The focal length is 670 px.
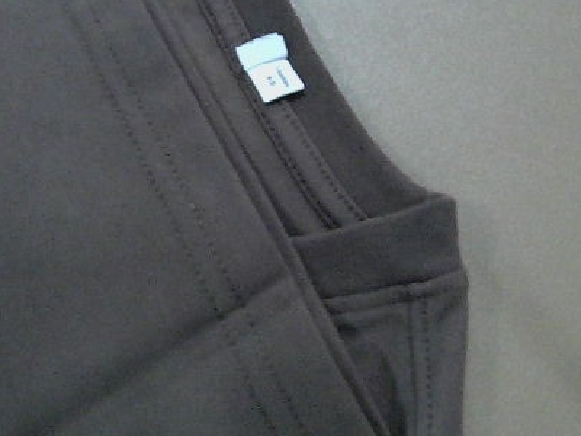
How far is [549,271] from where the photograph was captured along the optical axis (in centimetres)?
16.9

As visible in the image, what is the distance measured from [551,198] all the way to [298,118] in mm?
69

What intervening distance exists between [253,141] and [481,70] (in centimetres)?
6.5

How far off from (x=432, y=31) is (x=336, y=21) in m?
0.027

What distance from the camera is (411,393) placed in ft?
0.533

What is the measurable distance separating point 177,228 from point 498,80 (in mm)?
95

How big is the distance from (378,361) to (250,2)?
0.346 ft

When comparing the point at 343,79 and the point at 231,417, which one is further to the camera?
the point at 343,79

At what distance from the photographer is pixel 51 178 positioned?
17.8cm

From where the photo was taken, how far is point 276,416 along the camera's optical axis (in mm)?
160

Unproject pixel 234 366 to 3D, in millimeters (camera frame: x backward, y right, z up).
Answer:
(-163, -14, -36)

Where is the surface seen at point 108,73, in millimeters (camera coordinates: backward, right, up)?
(-186, -51, 40)

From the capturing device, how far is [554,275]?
0.555ft

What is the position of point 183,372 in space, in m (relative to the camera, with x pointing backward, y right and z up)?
(-0.163, -0.026, -0.038)

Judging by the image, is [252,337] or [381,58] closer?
[252,337]

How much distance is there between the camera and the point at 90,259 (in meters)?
0.172

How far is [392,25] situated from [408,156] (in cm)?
3.9

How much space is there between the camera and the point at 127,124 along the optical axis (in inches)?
7.15

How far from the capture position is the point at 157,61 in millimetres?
186

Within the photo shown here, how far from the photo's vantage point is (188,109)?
18.2 centimetres
